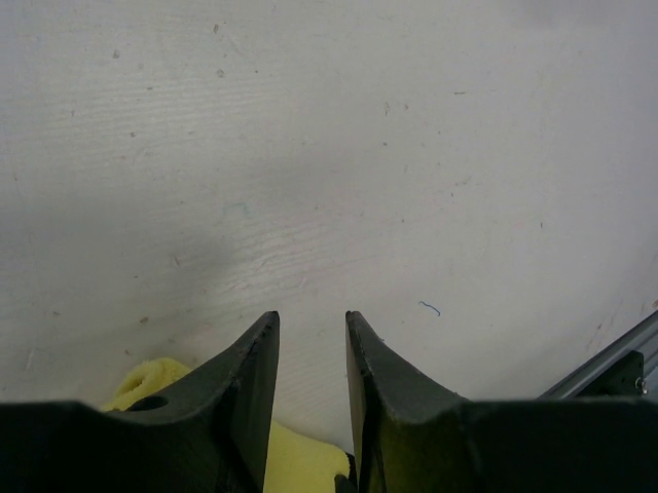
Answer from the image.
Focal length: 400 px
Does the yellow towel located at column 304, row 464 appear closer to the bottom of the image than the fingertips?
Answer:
yes
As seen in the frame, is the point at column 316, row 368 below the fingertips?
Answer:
yes
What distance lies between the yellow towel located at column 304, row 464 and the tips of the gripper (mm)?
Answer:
107
